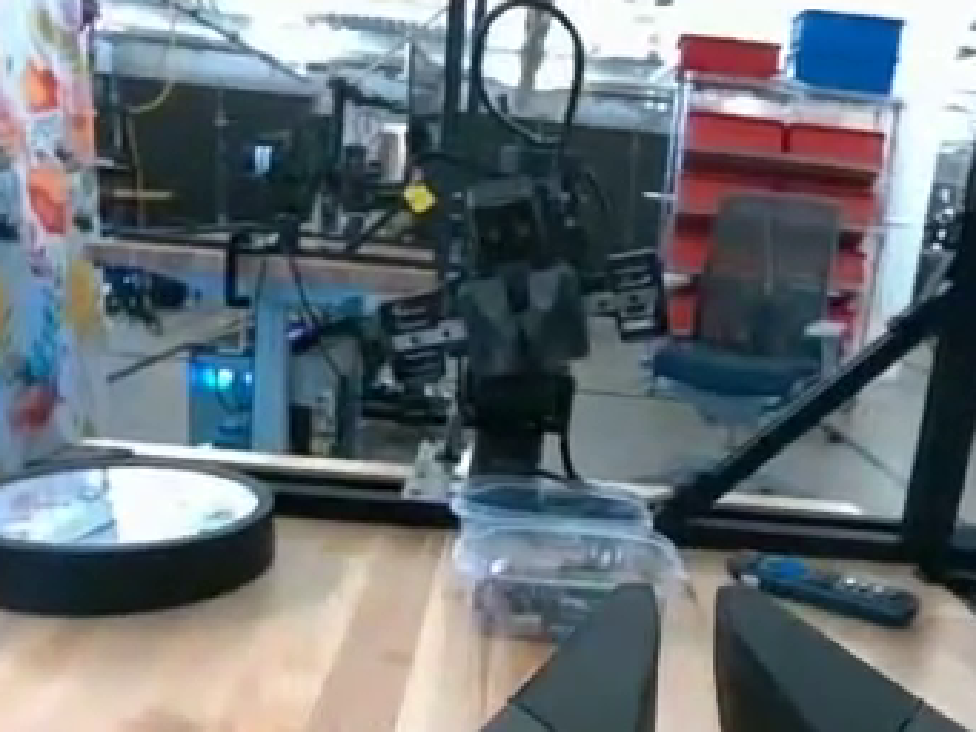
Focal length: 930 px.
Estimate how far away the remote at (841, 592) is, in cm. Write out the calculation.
Actual size: about 14.6 cm
Endpoints: (728, 561), (913, 612)
Size in the image = sqrt((913 - 728)^2 + (612 - 561)^2) = 192 px
Depth = focal length * actual size / size in the image = 930 * 14.6 / 192 = 70.7 cm
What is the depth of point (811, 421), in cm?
76.2
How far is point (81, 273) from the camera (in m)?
3.072
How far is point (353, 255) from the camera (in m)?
2.331
